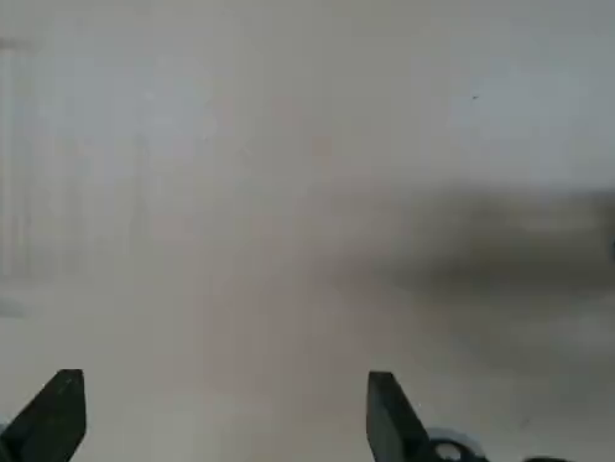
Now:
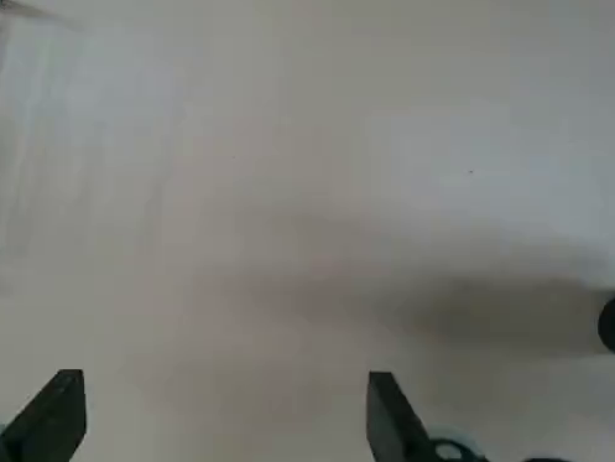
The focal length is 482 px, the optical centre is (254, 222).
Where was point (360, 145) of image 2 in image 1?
[337, 98]
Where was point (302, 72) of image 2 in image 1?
[257, 35]
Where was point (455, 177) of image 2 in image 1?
[455, 110]
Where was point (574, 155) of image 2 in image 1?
[600, 51]
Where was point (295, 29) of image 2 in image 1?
out of view
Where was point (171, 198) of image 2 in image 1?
[153, 196]
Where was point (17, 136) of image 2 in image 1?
[0, 165]
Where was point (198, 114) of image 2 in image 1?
[161, 105]
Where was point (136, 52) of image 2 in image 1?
[88, 58]
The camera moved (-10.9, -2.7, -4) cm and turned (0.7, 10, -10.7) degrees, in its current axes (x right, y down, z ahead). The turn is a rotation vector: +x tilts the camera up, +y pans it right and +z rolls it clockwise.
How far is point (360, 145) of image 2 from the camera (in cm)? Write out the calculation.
In image 1: (337, 98)
Lens distortion: small
Without the rotation = (337, 98) rotated by (-0.7, -10, 10.7) degrees = (273, 116)
Shift in x = 273 - 360 = -87 px
Pixels from centre = 273 - 254 = 19 px
Depth = (focal length * move right - pixels from centre * move ahead) / shift = (482 * (-10.9) - 19 * (-4)) / (-87) = (-5253.8 - (-76)) / (-87) = -5177.8 / (-87) = 59.5 cm
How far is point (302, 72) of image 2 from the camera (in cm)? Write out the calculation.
In image 1: (257, 35)
Lens distortion: small
Without the rotation = (257, 35) rotated by (-0.7, -10, 10.7) degrees = (207, 36)
Shift in x = 207 - 302 = -95 px
Pixels from centre = 207 - 254 = -47 px
Depth = (focal length * move right - pixels from centre * move ahead) / shift = (482 * (-10.9) - (-47) * (-4)) / (-95) = (-5253.8 - 188) / (-95) = -5441.8 / (-95) = 57.3 cm
